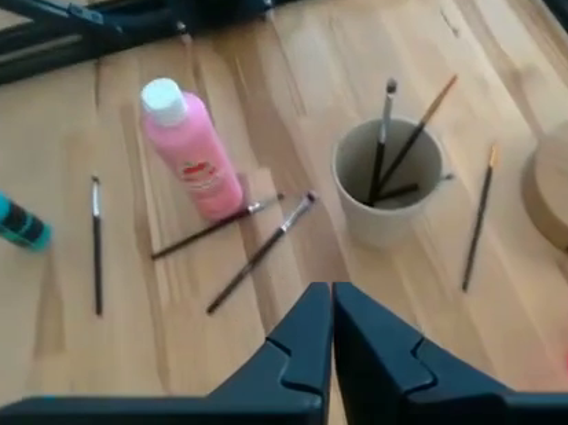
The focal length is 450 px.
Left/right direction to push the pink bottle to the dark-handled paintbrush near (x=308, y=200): right.
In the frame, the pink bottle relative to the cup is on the left.
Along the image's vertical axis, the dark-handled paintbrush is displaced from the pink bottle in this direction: down.
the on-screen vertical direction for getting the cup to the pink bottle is up
